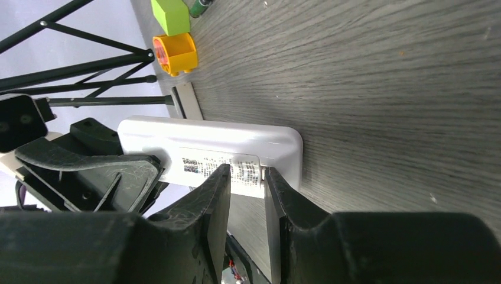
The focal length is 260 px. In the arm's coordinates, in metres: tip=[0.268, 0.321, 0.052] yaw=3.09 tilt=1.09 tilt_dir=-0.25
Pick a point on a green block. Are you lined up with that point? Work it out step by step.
Green block: at (171, 12)
Going straight down, the gripper lands at: (250, 170)
Error right in the image: about -0.177 m
Error up in the image: about 0.048 m
Image right, in the arm's axes = (cos(yaw), sin(yaw)) = (cos(3.09), sin(3.09)) = (-0.999, 0.052)
Image up, in the arm's axes = (-sin(yaw), cos(yaw)) = (-0.052, -0.999)
Move = error right * image right + error up * image up = -0.177 * (-0.999, 0.052) + 0.048 * (-0.052, -0.999) = (0.174, -0.057) m
Goal = tip + move = (0.268, 0.321) + (0.174, -0.057) = (0.442, 0.264) m
Distance to move = sqrt(0.174^2 + (-0.057)^2) = 0.183 m
Lined up (within 0.02 m)? 0.183 >= 0.02, so no
